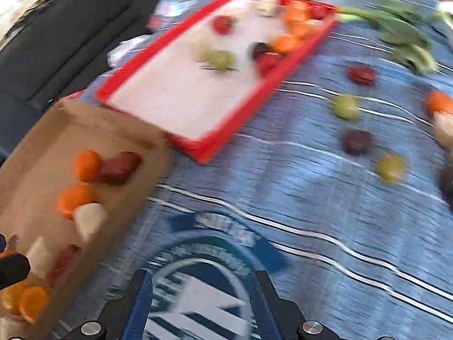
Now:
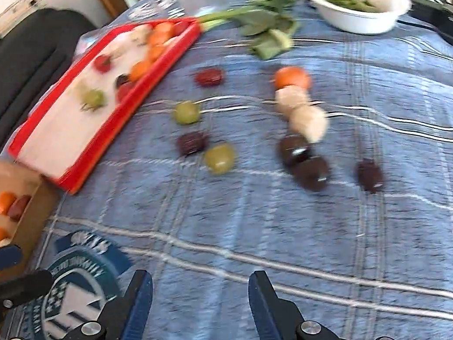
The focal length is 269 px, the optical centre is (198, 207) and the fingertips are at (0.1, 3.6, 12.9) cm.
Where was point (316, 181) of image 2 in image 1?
out of view
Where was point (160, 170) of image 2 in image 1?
[322, 162]
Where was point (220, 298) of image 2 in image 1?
[385, 317]
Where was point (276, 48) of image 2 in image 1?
[423, 67]
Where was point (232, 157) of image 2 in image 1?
[401, 170]
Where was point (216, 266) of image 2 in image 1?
[385, 282]
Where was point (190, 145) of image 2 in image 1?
[360, 144]
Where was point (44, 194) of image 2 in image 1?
[160, 156]
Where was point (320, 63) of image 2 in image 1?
out of view
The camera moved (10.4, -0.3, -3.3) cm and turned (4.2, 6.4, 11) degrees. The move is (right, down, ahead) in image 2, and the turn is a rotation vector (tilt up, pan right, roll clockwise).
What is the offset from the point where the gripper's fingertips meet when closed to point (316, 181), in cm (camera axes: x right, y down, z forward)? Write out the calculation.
Match in image 1: out of view, so can't triangulate
Depth ≈ 17.5 cm
Right of the camera ≈ 8.3 cm
Down from the camera ≈ -1.8 cm
Offset = (right, down, depth) - fingertips = (8.3, -1.8, 17.5) - (0.1, 3.6, 12.9) = (8.2, -5.4, 4.6) cm
If I closed now, would that point be between the fingertips? no
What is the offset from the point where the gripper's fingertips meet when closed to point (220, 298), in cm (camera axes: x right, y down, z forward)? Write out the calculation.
Match in image 1: (385, 317)
Lens distortion: too large to triangulate
Depth ≈ 17.4 cm
Right of the camera ≈ 1.5 cm
Down from the camera ≈ 6.1 cm
Offset = (right, down, depth) - fingertips = (1.5, 6.1, 17.4) - (0.1, 3.6, 12.9) = (1.4, 2.5, 4.5) cm
If I closed now, would that point be between the fingertips? no
